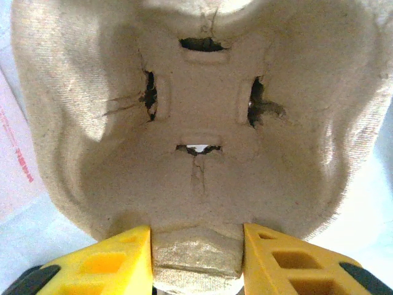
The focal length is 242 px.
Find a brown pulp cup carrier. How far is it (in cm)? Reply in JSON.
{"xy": [196, 123], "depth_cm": 11.1}
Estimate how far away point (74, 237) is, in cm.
21.0
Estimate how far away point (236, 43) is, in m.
0.10
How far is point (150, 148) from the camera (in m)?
0.11
